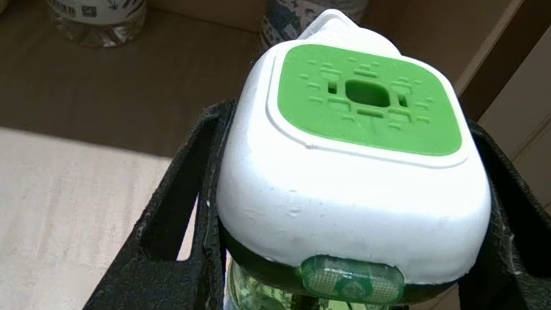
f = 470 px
quick check: the spot at pixel (131,42) or the spot at pixel (381,132) closer to cam?
A. the spot at pixel (131,42) B. the spot at pixel (381,132)
Answer: B
Looking at this photo, what's the depth of the spot at pixel (26,71)?
A. 31.5 cm B. 66.6 cm C. 96.9 cm D. 45.8 cm
Answer: A
How far is it from the spot at pixel (381,132) over to the spot at pixel (169,72)?
A. 167.4 cm B. 50.8 cm C. 92.2 cm D. 28.0 cm
Answer: D
Along the viewing direction, how far away is the spot at pixel (55,218)?
A. 12.7 cm B. 3.3 cm C. 25.1 cm D. 6.4 cm
Answer: C
